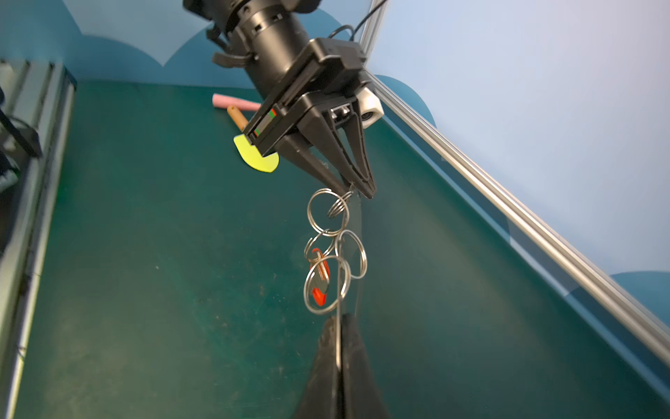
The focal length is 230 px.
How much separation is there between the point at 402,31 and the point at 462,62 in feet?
0.705

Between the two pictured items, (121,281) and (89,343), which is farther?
(121,281)

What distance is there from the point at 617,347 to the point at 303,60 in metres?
0.669

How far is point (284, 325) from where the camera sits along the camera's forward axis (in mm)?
279

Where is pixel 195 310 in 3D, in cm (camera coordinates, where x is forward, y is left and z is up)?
(26.1, 15.8, -12.4)

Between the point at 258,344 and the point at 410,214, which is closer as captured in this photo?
the point at 258,344

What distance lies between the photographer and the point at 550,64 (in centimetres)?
44.6

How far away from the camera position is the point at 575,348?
0.390m

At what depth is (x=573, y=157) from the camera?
0.439 m

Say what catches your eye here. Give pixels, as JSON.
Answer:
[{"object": "keyring", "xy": [348, 275]}]

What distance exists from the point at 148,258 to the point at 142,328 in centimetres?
7.6

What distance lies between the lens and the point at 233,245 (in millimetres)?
326

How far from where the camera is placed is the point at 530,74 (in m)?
0.472

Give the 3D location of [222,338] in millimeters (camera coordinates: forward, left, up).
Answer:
(252, 123, -147)

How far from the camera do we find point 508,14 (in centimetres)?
48.4

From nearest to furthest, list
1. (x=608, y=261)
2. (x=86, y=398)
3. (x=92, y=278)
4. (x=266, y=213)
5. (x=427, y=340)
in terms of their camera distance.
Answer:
1. (x=86, y=398)
2. (x=92, y=278)
3. (x=427, y=340)
4. (x=266, y=213)
5. (x=608, y=261)

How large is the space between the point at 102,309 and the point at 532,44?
0.762m

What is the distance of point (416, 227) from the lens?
1.540 feet
